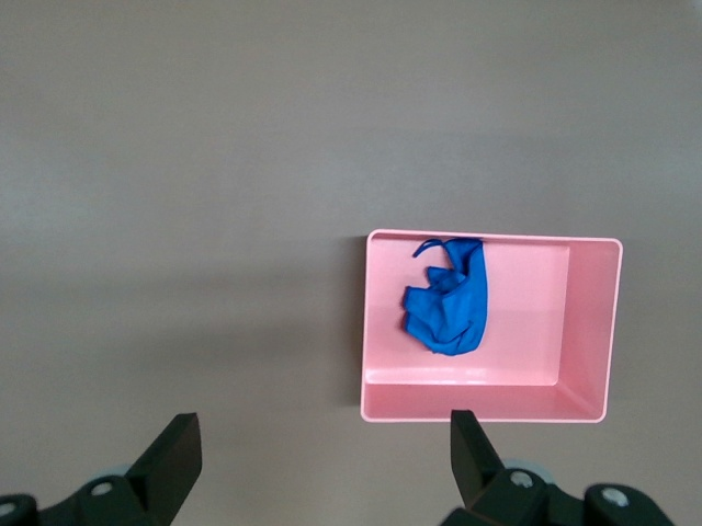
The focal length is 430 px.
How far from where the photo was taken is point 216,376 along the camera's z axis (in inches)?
24.29

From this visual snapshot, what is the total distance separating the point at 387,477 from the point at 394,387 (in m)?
0.15

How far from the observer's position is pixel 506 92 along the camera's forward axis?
59.5 centimetres

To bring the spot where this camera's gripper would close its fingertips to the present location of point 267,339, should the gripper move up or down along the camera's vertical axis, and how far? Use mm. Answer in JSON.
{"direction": "down", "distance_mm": 48}

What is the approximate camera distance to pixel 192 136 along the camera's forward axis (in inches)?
22.81

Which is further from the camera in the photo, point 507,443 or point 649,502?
point 507,443

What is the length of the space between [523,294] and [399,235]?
0.23 metres

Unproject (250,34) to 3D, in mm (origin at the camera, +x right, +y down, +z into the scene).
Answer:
(-139, -311, 569)

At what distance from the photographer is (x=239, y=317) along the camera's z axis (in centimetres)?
60.9

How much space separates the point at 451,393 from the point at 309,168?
38.1cm

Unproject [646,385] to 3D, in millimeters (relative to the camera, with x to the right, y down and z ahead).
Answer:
(457, 188, 655)

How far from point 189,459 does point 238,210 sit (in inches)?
19.16

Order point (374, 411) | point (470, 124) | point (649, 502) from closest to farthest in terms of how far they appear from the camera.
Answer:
point (649, 502)
point (374, 411)
point (470, 124)

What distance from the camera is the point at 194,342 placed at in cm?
61.0

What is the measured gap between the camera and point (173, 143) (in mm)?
579

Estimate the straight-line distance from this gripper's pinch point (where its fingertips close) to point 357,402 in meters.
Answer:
0.49

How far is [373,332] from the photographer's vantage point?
62.2cm

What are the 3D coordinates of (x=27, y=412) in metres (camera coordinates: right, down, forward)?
(-0.471, 0.214, 0.608)

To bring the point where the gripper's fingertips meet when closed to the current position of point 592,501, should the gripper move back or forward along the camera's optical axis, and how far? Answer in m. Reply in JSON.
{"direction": "back", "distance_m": 0.068}

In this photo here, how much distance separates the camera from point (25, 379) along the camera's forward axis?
1.979 ft

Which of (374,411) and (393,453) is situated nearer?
(374,411)

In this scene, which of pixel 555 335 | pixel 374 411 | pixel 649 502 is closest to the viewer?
pixel 649 502

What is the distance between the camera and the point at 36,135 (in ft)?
1.86

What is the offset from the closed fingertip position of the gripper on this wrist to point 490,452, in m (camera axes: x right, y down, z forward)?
(0.050, -0.007, -0.044)

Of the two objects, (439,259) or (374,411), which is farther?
(439,259)

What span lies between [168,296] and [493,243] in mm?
472

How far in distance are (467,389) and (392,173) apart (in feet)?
1.10
